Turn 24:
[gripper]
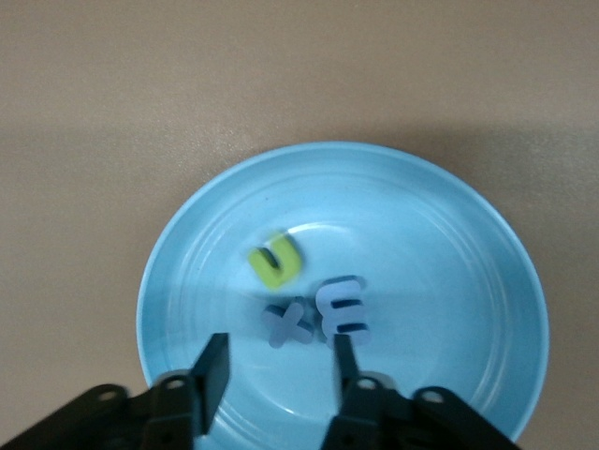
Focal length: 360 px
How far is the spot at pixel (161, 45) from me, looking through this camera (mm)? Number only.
182
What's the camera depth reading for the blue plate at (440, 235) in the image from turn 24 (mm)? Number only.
173
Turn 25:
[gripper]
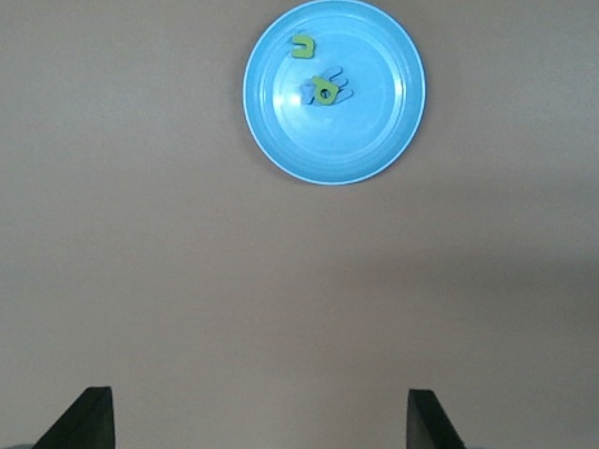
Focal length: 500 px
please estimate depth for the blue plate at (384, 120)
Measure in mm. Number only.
566
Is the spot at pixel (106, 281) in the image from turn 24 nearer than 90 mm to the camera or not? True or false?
False
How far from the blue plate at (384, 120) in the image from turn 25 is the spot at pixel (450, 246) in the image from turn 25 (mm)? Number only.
169
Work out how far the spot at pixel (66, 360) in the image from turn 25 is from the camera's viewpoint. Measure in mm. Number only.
639
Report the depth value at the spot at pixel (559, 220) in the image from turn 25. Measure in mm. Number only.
586
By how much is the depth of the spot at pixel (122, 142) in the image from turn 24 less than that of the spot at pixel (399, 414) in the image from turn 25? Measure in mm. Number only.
440
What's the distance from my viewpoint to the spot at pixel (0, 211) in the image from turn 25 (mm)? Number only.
609
